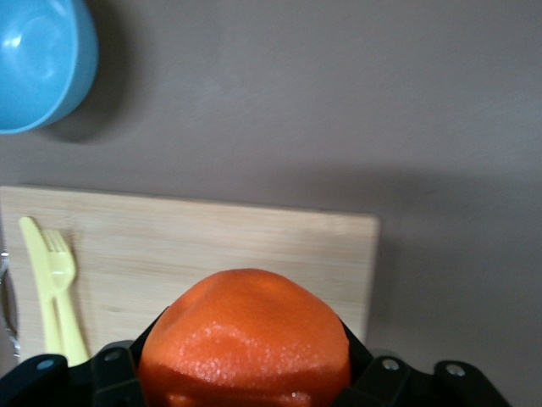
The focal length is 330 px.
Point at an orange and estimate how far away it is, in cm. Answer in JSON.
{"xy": [247, 339], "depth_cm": 10.1}
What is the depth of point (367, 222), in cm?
25.7
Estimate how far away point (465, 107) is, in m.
0.244
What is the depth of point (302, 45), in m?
0.249
